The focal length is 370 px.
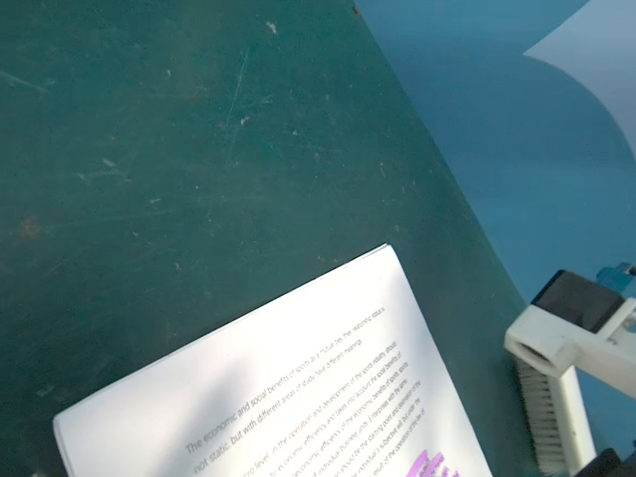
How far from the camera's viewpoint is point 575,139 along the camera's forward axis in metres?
0.368

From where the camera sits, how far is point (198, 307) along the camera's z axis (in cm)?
13.1

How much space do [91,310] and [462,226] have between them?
30.7 centimetres

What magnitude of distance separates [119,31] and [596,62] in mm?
348

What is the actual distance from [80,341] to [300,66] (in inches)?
8.13

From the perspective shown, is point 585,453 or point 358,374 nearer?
point 358,374

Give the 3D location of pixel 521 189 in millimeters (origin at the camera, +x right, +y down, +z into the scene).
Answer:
(179, -39, 395)

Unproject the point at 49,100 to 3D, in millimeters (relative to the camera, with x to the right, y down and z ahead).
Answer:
(-95, -46, 117)

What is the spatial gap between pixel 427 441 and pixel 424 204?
16.3cm

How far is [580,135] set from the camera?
0.365 meters

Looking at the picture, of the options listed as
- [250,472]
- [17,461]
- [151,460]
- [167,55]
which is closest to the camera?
[17,461]

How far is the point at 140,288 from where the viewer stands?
0.117 metres

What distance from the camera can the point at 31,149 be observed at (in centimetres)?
10.7

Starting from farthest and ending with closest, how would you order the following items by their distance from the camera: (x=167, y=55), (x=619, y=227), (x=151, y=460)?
(x=619, y=227)
(x=167, y=55)
(x=151, y=460)

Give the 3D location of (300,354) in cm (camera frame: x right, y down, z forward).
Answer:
(-0.9, 4.8, 16.0)

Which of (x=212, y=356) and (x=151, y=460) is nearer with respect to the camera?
(x=151, y=460)

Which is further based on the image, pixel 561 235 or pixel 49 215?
pixel 561 235

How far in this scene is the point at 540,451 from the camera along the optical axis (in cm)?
29.3

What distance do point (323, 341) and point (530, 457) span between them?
0.210 meters

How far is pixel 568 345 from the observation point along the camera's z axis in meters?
0.225

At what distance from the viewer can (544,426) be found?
29.4 centimetres

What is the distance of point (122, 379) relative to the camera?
0.102 meters

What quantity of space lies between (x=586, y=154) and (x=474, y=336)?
184 mm
